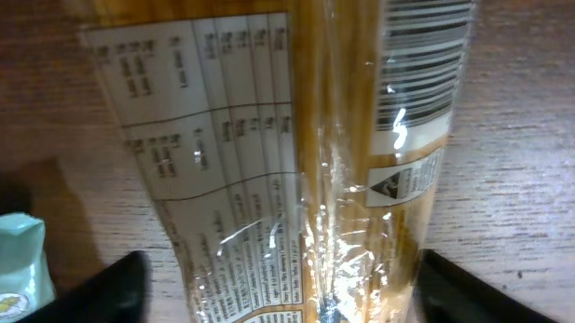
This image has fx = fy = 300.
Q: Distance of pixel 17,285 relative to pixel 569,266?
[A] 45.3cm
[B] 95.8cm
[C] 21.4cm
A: [C]
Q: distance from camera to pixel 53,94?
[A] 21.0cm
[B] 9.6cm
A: [B]
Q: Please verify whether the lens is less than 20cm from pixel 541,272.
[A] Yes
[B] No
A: [A]
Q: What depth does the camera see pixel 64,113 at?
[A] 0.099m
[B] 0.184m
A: [A]
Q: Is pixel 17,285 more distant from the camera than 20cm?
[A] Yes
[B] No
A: [B]
